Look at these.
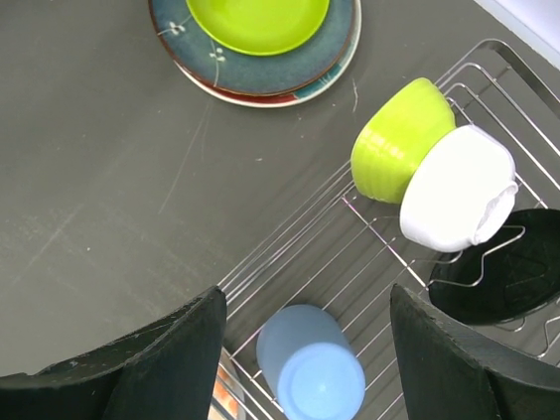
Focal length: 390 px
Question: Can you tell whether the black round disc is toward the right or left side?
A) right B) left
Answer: A)

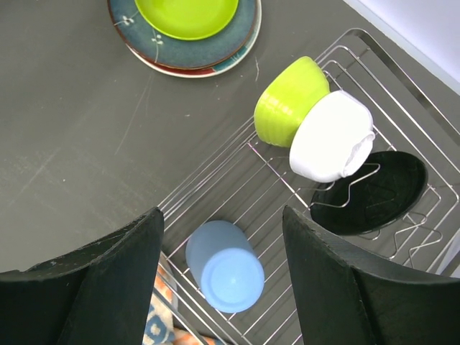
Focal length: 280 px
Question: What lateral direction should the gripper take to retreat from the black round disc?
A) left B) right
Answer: A)

